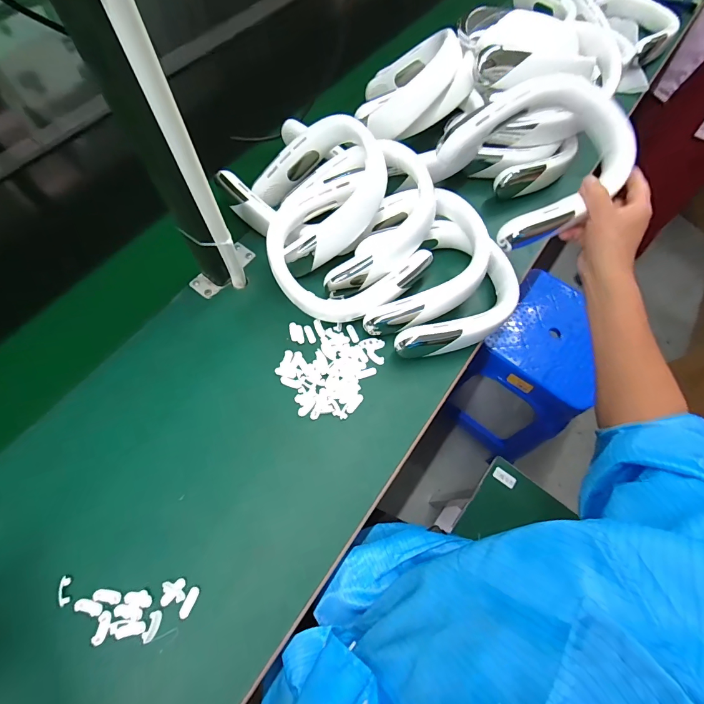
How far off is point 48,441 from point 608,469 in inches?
24.45

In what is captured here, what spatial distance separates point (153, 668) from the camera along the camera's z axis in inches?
14.19

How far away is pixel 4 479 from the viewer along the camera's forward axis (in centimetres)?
42.5

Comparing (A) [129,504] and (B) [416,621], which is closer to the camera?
(B) [416,621]

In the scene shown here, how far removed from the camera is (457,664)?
0.238 metres

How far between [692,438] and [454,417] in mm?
844

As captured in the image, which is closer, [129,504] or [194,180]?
[194,180]

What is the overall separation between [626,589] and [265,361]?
16.30 inches

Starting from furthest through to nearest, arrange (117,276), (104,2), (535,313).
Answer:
(535,313) > (117,276) > (104,2)

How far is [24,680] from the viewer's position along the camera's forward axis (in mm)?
357

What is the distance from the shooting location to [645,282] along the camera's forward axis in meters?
1.569

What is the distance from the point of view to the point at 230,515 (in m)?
0.428

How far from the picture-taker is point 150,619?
377 mm

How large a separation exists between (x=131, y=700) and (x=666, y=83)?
5.867 ft

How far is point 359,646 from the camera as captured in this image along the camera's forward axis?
0.323 metres

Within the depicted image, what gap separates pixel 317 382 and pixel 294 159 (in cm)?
34.4

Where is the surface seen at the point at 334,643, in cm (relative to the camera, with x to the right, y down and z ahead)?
(-1.4, 24.4, 31.0)

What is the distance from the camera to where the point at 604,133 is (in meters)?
0.458

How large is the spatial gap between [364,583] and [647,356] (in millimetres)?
409

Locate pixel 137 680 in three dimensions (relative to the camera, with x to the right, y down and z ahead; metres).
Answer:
(-0.206, 0.316, 0.357)

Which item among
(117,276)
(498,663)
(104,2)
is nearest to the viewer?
(498,663)

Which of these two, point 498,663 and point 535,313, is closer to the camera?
point 498,663

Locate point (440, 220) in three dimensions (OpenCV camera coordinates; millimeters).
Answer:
(131, -195, 548)
